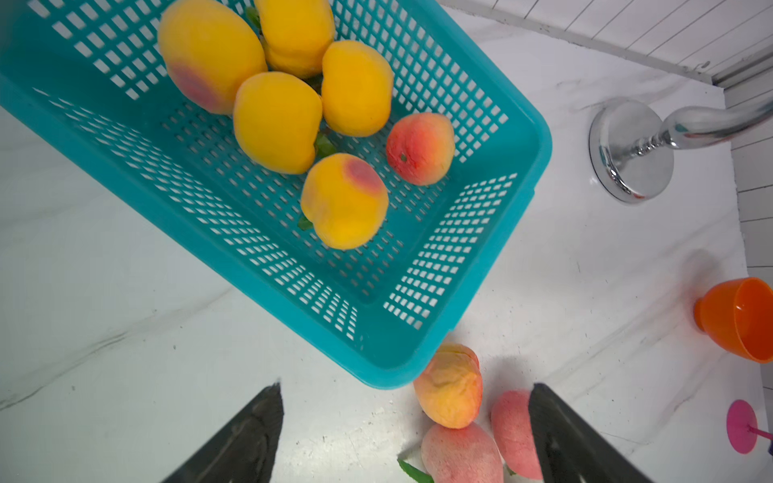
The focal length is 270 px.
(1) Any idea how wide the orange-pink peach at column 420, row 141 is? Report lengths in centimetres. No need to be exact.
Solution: The real-world width of the orange-pink peach at column 420, row 141 is close to 7 cm.
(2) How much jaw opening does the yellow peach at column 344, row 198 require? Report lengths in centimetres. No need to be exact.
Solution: The yellow peach at column 344, row 198 is roughly 7 cm across.
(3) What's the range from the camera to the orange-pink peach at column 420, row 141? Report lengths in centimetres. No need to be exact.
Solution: The z-distance from the camera to the orange-pink peach at column 420, row 141 is 25 cm.
